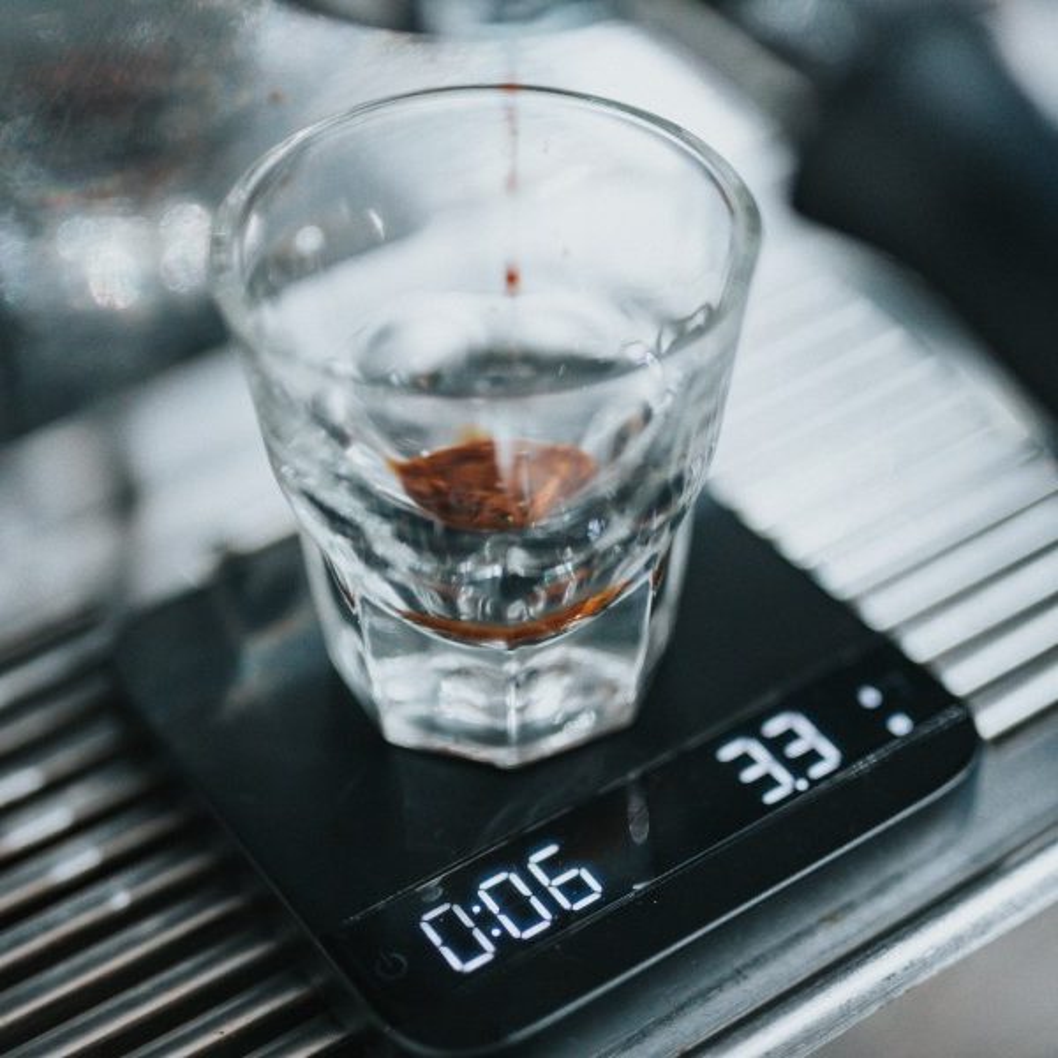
What's the end-to-end length of the glass base in mm? A rough figure will do. Just the number. -> 46
The glass rim: how long in mm? A rough figure will do. Just the number. -> 76
Find the distance between the glass base and the camera. Report lengths in mm. A rough figure will do. Just the number. -> 396
